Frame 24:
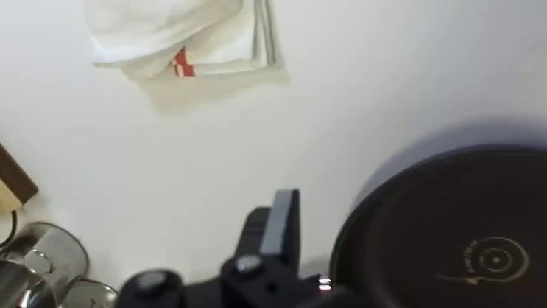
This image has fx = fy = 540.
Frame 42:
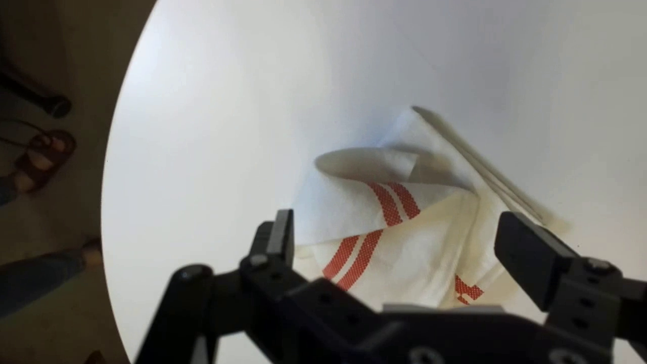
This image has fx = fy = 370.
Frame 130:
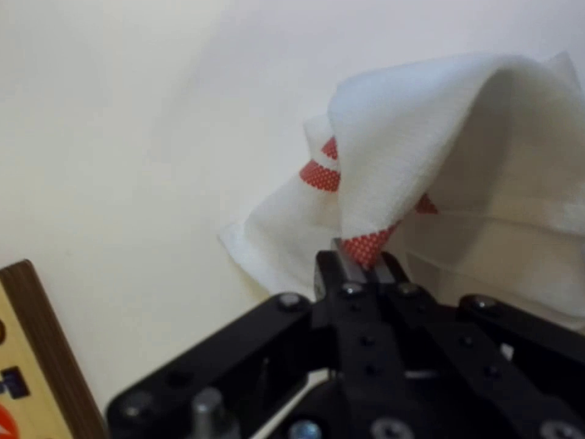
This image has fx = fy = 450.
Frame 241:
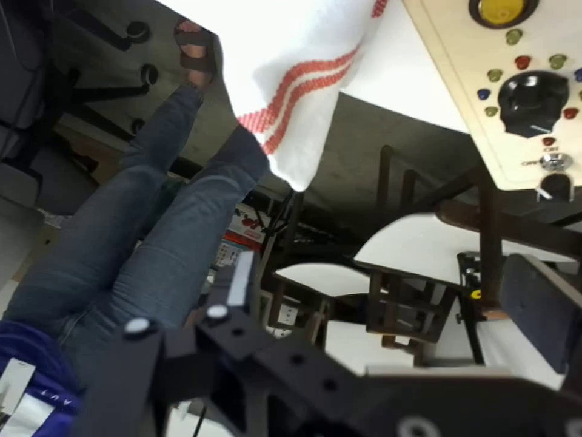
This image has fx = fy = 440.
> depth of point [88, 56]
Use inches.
63.9
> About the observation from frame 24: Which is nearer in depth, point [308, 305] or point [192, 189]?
point [308, 305]
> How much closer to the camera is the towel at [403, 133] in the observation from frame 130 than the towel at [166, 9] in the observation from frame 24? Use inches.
10.7
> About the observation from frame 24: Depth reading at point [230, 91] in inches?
19.9
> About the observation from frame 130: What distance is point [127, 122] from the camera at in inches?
10.6
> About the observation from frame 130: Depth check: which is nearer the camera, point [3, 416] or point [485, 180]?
point [485, 180]
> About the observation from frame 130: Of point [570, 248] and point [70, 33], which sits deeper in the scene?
point [70, 33]
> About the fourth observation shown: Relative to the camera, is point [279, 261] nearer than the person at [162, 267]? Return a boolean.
False
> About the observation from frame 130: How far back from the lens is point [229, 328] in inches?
4.3
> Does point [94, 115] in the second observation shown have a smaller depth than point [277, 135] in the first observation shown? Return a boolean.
False
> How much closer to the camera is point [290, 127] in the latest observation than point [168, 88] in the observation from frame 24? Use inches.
12.8
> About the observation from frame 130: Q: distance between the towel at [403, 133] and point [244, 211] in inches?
5.0
